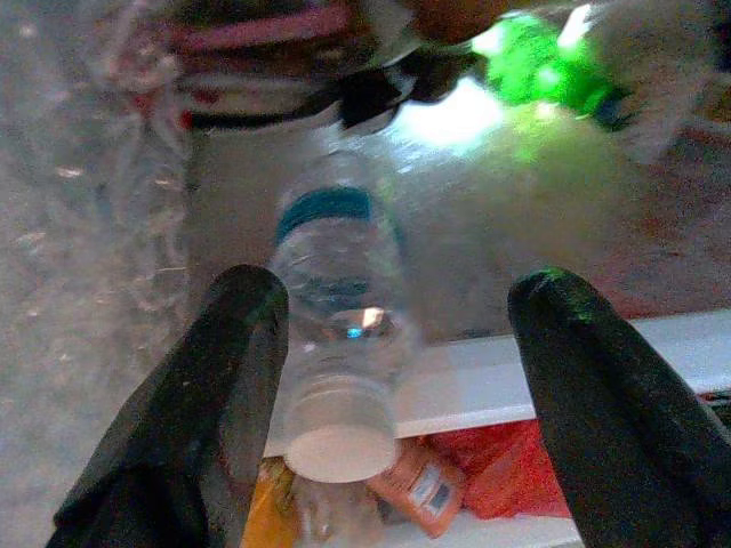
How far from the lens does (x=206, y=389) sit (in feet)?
0.20

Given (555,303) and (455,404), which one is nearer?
(555,303)

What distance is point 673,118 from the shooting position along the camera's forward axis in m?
0.37

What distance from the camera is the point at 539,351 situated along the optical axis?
0.293ft

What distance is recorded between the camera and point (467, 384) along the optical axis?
21.1 centimetres

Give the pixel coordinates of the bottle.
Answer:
(337, 330)

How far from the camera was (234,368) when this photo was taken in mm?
66

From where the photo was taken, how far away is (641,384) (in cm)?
6.3

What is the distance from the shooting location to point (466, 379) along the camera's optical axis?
0.21 meters

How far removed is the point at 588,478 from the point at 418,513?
0.29 m

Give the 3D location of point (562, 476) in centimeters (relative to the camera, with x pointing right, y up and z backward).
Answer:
(3.4, -3.6, -8.1)

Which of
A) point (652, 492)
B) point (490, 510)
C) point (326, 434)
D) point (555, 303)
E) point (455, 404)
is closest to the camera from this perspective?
point (652, 492)

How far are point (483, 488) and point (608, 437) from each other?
1.038 feet

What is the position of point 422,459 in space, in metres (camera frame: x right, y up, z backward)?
(0.040, -0.137, -0.339)

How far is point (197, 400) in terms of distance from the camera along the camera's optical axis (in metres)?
0.06

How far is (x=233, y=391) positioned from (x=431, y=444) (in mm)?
316

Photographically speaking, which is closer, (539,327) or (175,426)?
(175,426)
